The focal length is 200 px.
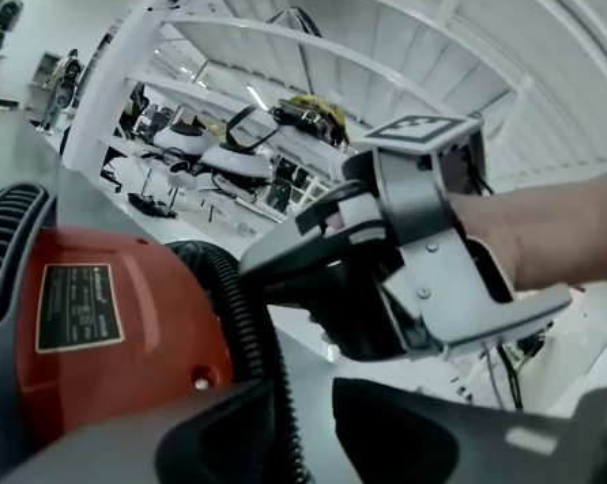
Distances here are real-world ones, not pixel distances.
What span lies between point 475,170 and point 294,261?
0.539 feet

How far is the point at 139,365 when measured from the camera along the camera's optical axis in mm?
61

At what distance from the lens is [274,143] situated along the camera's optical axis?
127.5 centimetres

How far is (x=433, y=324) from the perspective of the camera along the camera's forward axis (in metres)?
0.086

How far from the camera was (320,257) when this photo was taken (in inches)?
5.29

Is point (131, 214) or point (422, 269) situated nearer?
point (422, 269)

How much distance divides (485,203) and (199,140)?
1.208 meters

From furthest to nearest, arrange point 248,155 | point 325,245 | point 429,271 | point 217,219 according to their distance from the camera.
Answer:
1. point 217,219
2. point 248,155
3. point 325,245
4. point 429,271

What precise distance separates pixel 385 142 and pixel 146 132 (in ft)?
16.307

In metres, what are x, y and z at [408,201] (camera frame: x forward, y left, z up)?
(0.107, -0.058, 0.023)

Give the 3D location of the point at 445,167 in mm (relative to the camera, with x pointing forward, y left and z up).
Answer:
(131, -102, 57)

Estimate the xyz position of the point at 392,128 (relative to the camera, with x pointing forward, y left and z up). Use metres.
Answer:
(0.143, -0.067, 0.088)

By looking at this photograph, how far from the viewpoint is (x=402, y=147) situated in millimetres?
120

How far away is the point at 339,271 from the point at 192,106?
1772 mm

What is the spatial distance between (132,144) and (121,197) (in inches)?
19.01

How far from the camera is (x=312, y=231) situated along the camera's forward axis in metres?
0.127

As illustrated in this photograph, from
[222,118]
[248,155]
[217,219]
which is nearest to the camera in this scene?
[248,155]

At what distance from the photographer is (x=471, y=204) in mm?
115

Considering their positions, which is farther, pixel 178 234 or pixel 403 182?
pixel 178 234

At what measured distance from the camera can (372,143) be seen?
0.135 m

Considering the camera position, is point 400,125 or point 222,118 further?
point 222,118

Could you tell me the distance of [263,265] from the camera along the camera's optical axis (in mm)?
135

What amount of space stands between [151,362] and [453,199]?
0.626ft
